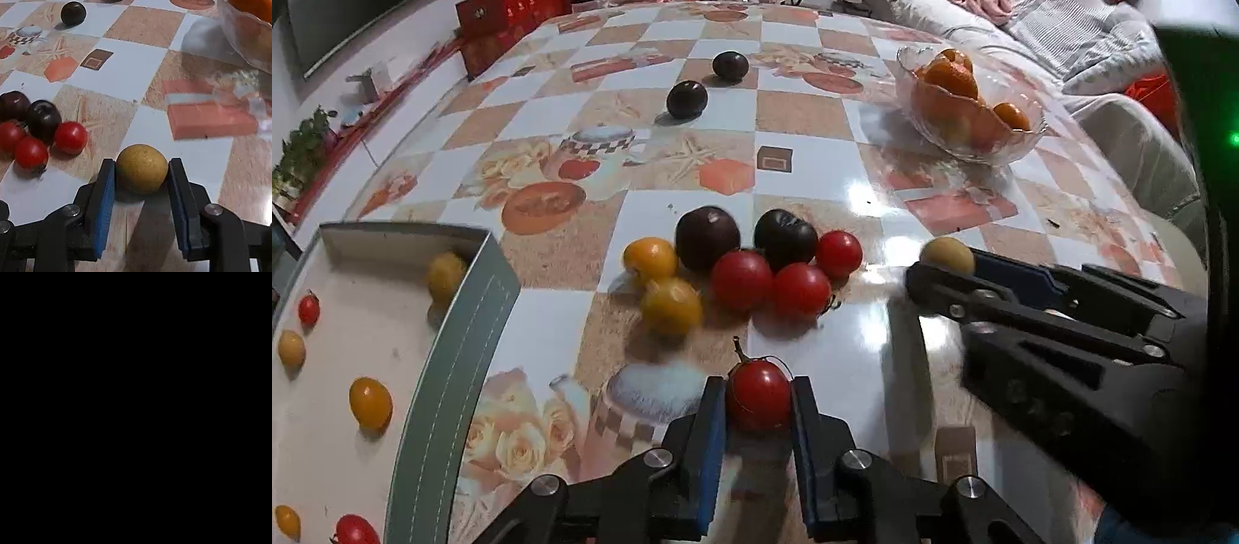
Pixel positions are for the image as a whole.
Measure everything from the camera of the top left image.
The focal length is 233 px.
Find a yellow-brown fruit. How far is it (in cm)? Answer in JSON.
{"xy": [142, 169], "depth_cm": 10.9}
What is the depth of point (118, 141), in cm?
14.5
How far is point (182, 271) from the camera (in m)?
0.096
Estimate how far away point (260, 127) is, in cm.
14.0
